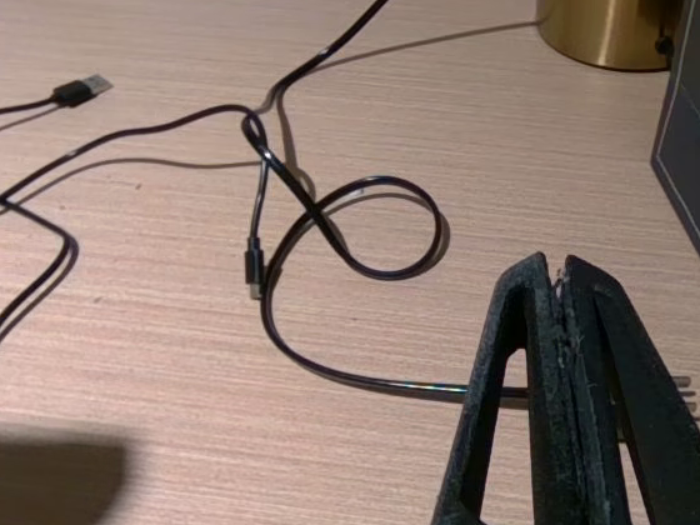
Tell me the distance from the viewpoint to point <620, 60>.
Depth: 0.467 m.
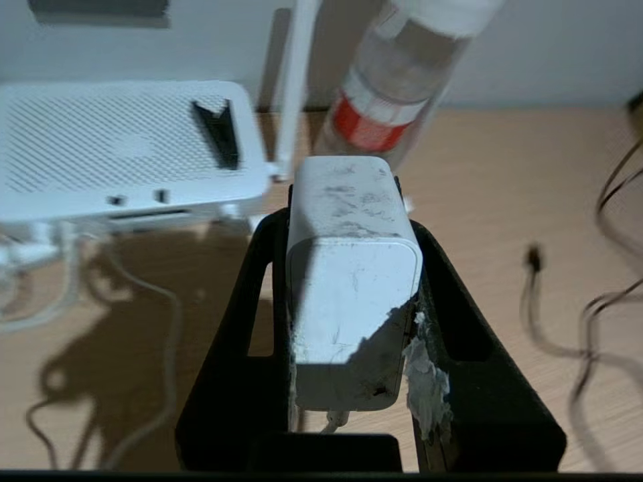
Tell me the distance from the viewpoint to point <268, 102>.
Depth: 0.403 m.
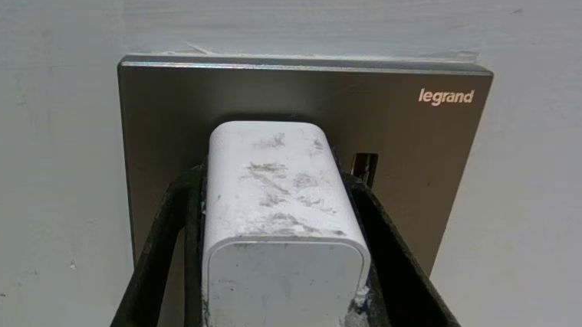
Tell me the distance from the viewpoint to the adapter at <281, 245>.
Depth: 0.086 m.
